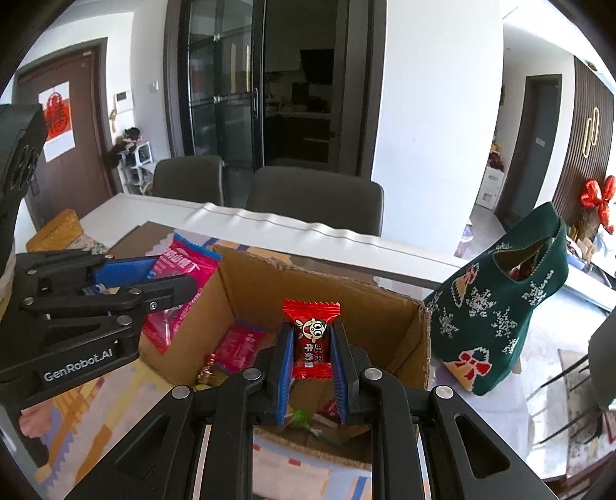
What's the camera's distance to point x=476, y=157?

It's about 89.3 cm away.

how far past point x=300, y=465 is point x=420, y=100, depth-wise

Just about 64.1 cm.

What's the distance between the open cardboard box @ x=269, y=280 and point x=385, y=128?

I'd say 109.7 cm.

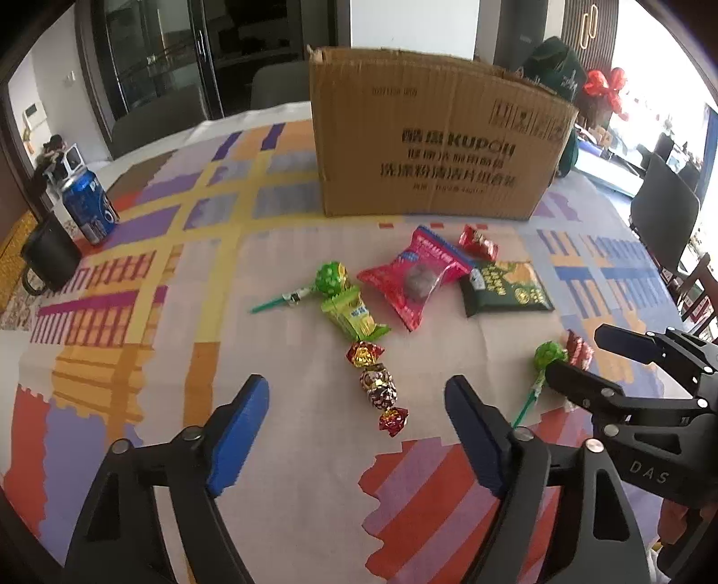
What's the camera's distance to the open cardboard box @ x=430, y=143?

It's about 18.7 cm away.

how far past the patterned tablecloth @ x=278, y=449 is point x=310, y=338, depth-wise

Just about 4.1 cm.

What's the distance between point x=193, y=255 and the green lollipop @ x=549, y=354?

I'd say 31.7 cm.

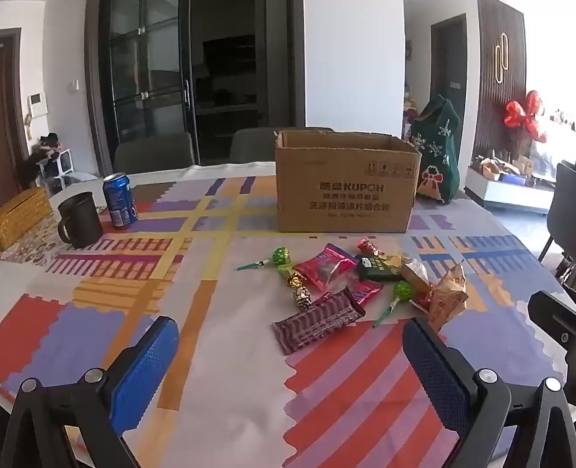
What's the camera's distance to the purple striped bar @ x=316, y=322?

It's about 27.5 cm away.

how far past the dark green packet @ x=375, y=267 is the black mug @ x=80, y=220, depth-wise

Just about 7.5 cm.

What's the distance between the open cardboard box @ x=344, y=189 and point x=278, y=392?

I'd say 30.9 cm.

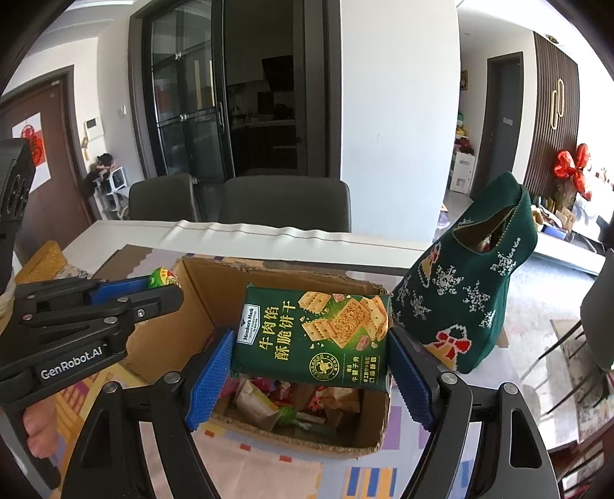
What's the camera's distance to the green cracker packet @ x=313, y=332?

It's about 11.0 cm away.

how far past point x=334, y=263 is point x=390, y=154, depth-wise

Just about 59.2 cm.

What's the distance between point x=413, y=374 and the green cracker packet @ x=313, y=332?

I'd say 5.1 cm.

